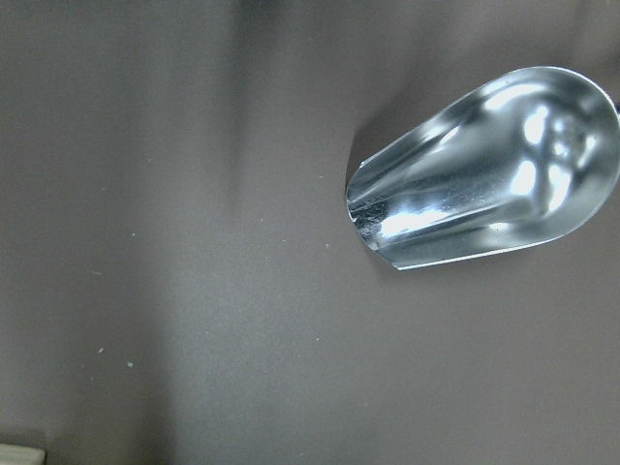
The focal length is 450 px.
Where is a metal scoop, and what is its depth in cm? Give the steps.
Position in the image: (513, 165)
Opposite edges: (453, 103), (524, 246)
Size in the image = sqrt((524 - 453)**2 + (246 - 103)**2) = 160 px
True size ~ 9.4 cm
Distance = focal length * true size / size in the image = 450 * 9.4 / 160 = 26.4 cm
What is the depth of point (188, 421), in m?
0.293
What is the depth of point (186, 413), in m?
0.291
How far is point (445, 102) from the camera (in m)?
0.269
